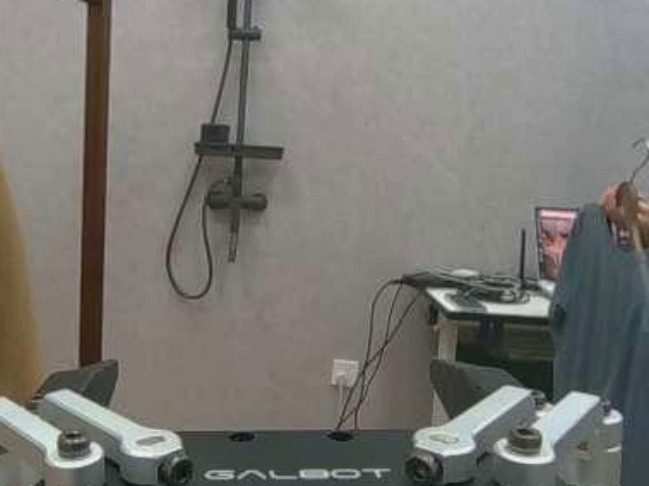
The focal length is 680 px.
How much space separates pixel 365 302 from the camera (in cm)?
226.5

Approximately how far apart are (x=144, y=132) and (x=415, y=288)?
977mm

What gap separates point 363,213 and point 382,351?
46.0 centimetres

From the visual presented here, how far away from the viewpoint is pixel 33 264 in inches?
83.65

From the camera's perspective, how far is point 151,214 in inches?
85.12

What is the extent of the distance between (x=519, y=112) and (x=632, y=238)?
97.2 cm

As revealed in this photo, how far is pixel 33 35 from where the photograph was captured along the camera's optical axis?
204.9 centimetres

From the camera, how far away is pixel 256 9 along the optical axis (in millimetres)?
2108

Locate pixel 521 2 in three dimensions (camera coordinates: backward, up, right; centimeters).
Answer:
(-217.9, 75.8, 61.4)

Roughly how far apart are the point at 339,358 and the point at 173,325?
1.846 feet

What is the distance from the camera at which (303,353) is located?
227.0 cm

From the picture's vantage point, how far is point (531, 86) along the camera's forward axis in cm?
221.7

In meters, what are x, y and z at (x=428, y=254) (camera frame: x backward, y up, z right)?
(-2.262, -0.035, 0.334)

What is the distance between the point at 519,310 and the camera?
5.908 ft

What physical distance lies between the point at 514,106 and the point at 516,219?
1.190 feet

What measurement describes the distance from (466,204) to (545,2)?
0.678 metres

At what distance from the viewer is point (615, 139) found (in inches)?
89.10

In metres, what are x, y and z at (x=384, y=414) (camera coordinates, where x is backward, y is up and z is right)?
(-2.291, -0.568, 0.192)
